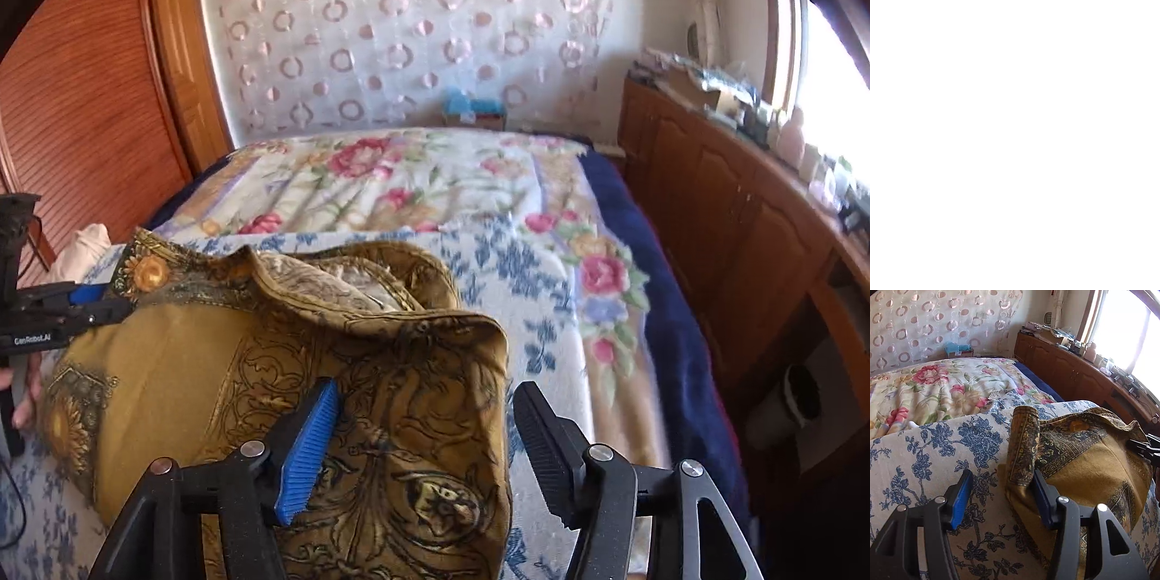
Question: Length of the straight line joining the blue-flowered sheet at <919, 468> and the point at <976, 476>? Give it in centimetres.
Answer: 6.3 centimetres

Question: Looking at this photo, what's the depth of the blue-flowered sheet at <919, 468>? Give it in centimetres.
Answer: 11.5 centimetres

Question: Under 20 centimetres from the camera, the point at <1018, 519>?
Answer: Yes

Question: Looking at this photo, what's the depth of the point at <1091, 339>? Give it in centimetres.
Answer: 123.9 centimetres

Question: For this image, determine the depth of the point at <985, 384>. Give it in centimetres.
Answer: 75.8 centimetres

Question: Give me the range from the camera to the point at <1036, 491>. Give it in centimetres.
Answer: 9.4 centimetres

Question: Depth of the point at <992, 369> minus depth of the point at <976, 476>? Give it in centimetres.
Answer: 80.9 centimetres

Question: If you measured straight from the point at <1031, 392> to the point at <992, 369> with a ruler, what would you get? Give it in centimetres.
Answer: 37.5 centimetres

